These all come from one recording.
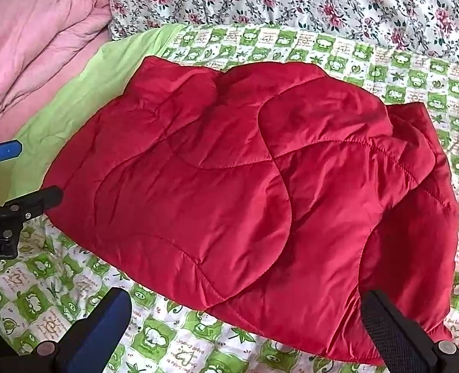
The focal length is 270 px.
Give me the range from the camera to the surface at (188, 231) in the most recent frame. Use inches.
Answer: 8.4
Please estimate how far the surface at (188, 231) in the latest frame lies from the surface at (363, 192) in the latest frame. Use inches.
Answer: 5.7
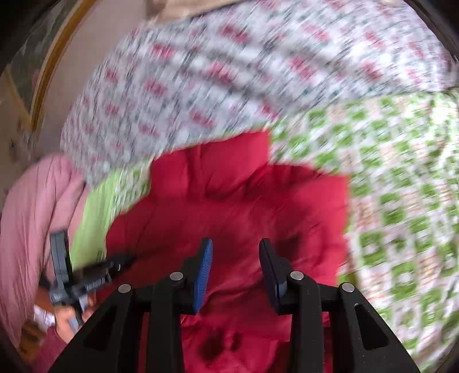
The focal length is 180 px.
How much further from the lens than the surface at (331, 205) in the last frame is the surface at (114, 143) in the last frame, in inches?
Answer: 9.8
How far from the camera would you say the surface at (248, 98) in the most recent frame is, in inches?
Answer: 12.2
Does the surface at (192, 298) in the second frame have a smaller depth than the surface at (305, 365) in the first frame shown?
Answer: Yes
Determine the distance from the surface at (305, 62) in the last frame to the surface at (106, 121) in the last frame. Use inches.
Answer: 19.2
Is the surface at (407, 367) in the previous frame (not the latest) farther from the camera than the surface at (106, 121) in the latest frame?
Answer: No
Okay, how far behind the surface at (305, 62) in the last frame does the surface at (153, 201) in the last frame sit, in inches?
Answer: 3.7
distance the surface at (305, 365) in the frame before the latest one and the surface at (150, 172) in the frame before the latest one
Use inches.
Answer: 9.0
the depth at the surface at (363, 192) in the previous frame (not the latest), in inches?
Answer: 8.1
